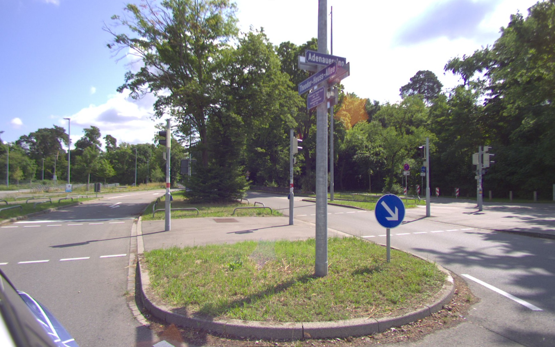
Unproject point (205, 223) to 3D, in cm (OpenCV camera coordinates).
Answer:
(-268, 193, 1131)

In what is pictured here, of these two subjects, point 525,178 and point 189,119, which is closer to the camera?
point 189,119

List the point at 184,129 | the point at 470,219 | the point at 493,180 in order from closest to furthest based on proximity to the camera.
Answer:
the point at 470,219 → the point at 184,129 → the point at 493,180

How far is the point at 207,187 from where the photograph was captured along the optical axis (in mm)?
17388

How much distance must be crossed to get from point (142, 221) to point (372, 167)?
38.3 meters

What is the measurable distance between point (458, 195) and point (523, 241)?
79.3 ft

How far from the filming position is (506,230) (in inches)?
371

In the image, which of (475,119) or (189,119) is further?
(475,119)

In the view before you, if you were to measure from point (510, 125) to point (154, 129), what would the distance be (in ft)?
132

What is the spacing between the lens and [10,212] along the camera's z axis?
1349 cm

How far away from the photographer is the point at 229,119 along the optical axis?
1997 cm

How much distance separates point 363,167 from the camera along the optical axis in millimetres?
49425

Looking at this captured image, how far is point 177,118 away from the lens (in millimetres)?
23370

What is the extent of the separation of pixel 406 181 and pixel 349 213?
29.3 metres

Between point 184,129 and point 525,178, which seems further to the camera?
point 525,178

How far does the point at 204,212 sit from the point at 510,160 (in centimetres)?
2937

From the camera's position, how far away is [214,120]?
23564 millimetres

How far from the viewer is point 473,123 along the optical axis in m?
36.3

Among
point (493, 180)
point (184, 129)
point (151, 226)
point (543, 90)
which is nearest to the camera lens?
point (151, 226)

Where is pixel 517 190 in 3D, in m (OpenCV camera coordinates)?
(23.95, 1.72, 28.24)

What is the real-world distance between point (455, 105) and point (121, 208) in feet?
131

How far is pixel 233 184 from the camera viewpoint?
1802 cm

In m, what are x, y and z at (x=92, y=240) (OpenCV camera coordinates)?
(-5.17, 1.88, 8.25)
